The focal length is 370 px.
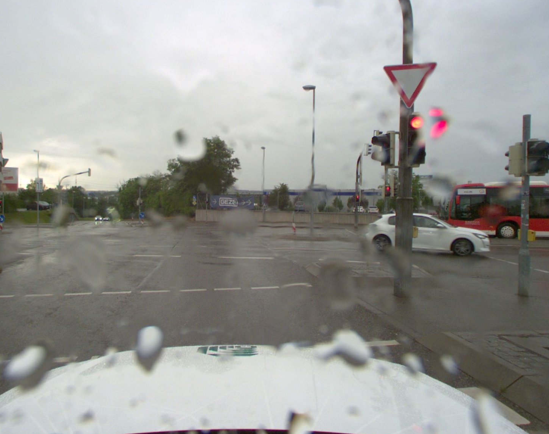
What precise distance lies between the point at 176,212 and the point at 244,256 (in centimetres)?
5472

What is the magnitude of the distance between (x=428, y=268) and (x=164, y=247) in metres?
9.70

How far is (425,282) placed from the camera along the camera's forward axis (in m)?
8.03

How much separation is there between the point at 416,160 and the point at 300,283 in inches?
121

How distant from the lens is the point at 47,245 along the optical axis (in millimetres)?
16130

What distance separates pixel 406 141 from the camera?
6510mm

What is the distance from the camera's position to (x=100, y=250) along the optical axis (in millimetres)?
13518

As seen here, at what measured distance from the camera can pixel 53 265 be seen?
9.73m

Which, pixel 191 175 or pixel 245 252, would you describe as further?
pixel 191 175

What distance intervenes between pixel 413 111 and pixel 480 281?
13.9 feet

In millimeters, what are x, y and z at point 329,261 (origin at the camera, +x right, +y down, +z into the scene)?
(1372, 1167, 10118)

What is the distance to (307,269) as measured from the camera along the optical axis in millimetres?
8979

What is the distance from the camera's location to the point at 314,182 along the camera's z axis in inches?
801

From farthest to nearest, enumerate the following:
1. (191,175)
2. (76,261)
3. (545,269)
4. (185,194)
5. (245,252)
(185,194) > (191,175) > (245,252) > (76,261) > (545,269)

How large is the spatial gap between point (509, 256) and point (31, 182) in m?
42.0

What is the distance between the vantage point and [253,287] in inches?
282

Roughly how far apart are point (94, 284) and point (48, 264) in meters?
3.78

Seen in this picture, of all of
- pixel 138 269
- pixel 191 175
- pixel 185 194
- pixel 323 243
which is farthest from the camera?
pixel 185 194

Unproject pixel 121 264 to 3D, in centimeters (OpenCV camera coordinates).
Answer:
(-439, 134, 994)

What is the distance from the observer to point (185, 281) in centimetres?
764

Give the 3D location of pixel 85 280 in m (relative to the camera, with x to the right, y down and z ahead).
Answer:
(-4.20, 1.38, 7.63)

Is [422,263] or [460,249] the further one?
[460,249]

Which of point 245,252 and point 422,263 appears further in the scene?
point 245,252
